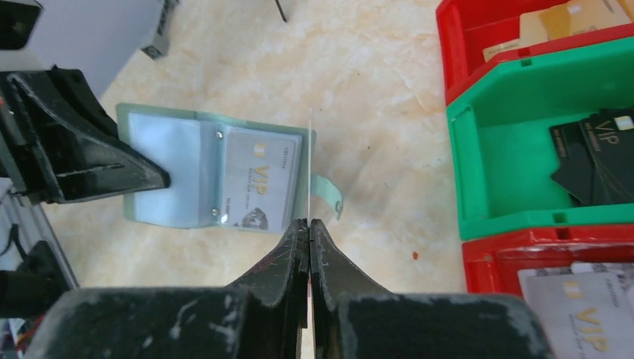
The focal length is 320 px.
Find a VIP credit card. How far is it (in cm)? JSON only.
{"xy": [260, 151], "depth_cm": 25.9}
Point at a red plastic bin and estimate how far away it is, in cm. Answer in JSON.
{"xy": [478, 22], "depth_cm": 32.7}
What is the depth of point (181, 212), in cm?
27.1
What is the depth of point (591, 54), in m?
0.214
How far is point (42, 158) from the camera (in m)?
0.239
